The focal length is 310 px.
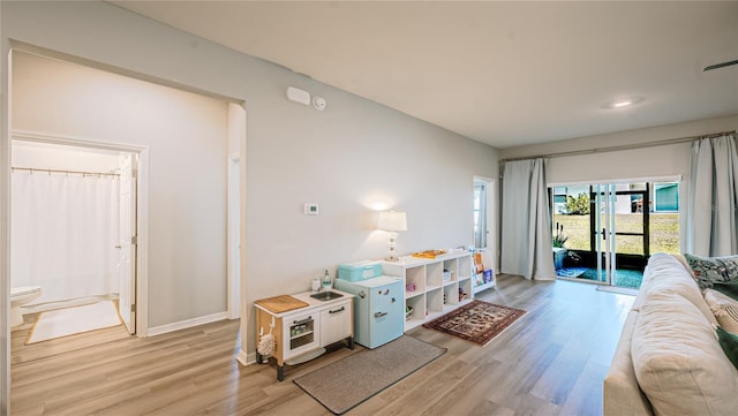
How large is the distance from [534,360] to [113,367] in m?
3.53

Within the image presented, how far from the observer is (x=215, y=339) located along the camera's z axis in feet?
10.2

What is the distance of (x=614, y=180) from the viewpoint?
5125mm

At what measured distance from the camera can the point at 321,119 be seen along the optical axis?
3.19 m

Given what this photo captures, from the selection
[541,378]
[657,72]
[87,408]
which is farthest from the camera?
[657,72]

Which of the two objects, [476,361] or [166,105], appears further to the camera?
[166,105]

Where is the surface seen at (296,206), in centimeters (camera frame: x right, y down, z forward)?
(-69, -1, 298)

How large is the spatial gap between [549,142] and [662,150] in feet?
5.18

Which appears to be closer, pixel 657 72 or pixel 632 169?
pixel 657 72

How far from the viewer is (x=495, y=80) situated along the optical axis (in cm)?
316

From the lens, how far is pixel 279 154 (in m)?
2.86

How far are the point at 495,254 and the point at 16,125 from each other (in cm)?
672

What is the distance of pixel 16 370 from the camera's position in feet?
8.10

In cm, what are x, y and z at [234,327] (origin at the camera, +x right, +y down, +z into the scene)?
(-149, 133, 344)

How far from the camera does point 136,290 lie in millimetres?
3189

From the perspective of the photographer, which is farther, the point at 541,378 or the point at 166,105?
the point at 166,105

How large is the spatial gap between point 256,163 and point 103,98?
173cm

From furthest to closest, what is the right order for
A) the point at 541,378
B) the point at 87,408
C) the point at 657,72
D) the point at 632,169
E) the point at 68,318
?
the point at 632,169, the point at 68,318, the point at 657,72, the point at 541,378, the point at 87,408

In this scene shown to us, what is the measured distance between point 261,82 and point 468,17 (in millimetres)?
1757

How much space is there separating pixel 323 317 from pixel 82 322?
10.2 ft

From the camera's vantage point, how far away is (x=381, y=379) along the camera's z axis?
238cm

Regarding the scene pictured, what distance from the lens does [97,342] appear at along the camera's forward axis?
9.86 feet

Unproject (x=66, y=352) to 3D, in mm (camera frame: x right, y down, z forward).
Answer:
(-2730, 1300, 2801)
